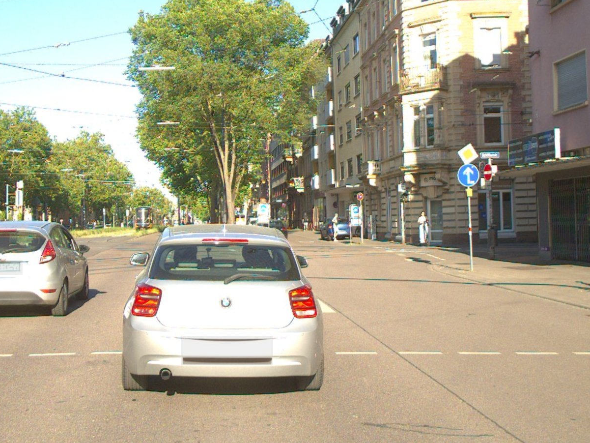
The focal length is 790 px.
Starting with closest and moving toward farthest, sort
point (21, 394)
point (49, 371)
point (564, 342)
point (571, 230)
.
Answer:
point (21, 394), point (49, 371), point (564, 342), point (571, 230)

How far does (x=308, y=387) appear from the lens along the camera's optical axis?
257 inches

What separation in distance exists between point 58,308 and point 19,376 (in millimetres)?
4379

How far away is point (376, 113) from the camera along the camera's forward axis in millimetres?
50945

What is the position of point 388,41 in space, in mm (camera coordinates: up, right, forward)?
(10124, 5513, 47191)

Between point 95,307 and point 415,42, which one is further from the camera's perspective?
point 415,42

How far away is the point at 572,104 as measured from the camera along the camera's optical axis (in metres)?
25.1

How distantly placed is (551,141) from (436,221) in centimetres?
1986

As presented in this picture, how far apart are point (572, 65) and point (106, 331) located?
1958cm

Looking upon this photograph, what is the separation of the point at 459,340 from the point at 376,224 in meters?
42.9

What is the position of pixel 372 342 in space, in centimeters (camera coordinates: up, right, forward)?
(-141, 94, 983)

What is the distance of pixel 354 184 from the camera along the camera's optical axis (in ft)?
184

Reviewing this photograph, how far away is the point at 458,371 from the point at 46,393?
399cm

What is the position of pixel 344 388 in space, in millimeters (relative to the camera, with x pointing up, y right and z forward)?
(-1377, 420, 6931)

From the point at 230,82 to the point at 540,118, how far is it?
29.9 metres

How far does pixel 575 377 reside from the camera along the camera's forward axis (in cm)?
785

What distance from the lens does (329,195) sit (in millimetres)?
74068

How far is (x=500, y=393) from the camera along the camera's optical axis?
7.15m

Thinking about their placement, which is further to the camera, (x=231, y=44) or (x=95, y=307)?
(x=231, y=44)

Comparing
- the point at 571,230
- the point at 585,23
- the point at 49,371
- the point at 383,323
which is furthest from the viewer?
the point at 571,230

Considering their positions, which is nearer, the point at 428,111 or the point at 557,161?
the point at 557,161

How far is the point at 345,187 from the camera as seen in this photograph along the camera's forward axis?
59229 millimetres

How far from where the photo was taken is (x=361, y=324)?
449 inches
